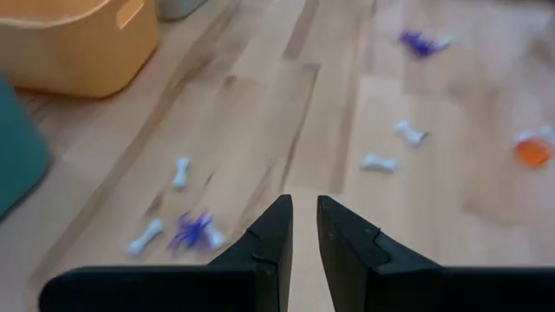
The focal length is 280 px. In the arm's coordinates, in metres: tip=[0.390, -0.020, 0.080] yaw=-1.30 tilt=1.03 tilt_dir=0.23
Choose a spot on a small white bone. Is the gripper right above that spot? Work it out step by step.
Small white bone: at (154, 229)
Where the gripper would land: (287, 274)
Gap right in the image ~ -0.089 m
Gap up in the image ~ 0.028 m
Image right, in the arm's axes = (cos(yaw), sin(yaw)) = (cos(-1.30), sin(-1.30)) = (0.267, -0.964)
Image up, in the arm's axes = (-sin(yaw), cos(yaw)) = (0.964, 0.267)
Move = gap right * image right + gap up * image up = -0.089 * (0.267, -0.964) + 0.028 * (0.964, 0.267) = (0.003, 0.093) m
Goal = tip + move = (0.390, -0.020) + (0.003, 0.093) = (0.393, 0.073) m
Distance to move = sqrt(0.003**2 + 0.093**2) = 0.093 m
Lined up (within 0.02 m)? 0.093 >= 0.02, so no
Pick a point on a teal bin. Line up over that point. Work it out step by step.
Teal bin: at (23, 147)
Where the gripper would land: (287, 274)
Gap right in the image ~ -0.176 m
Gap up in the image ~ 0.068 m
Image right, in the arm's axes = (cos(yaw), sin(yaw)) = (cos(-1.30), sin(-1.30)) = (0.267, -0.964)
Image up, in the arm's axes = (-sin(yaw), cos(yaw)) = (0.964, 0.267)
Move = gap right * image right + gap up * image up = -0.176 * (0.267, -0.964) + 0.068 * (0.964, 0.267) = (0.019, 0.188) m
Goal = tip + move = (0.390, -0.020) + (0.019, 0.188) = (0.409, 0.168) m
Distance to move = sqrt(0.019**2 + 0.188**2) = 0.189 m
Lined up before the move (within 0.02 m)? 0.189 >= 0.02, so no
